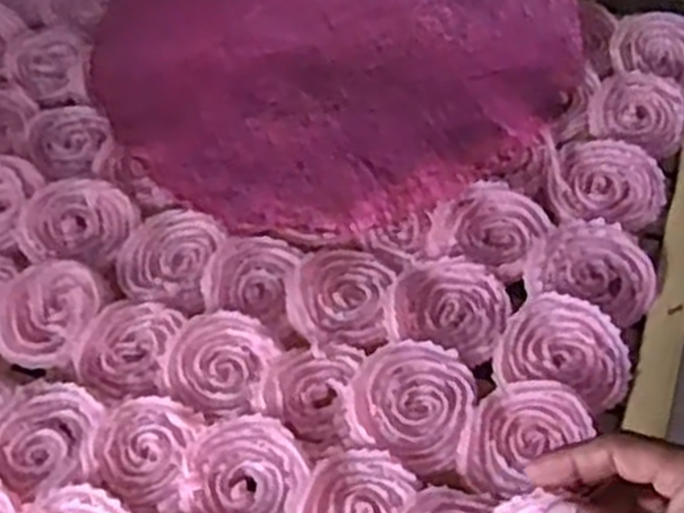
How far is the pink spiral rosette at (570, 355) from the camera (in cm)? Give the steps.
Opposite edges: (499, 337), (631, 381)
Real size ≈ 8.5 cm
Size in pixels = √((631 − 499)² + (381 − 337)²) = 139 px
Focal length ≈ 950 px
Distance from the camera = focal length × real size ÷ size in pixels = 950 × 8.5 ÷ 139 = 58.1 cm
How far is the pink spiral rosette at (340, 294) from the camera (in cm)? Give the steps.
Opposite edges: (286, 300), (390, 300)
Real size ≈ 6.6 cm
Size in pixels = 390 − 286 = 104 px
Distance from the camera = focal length × real size ÷ size in pixels = 950 × 6.6 ÷ 104 = 60.3 cm
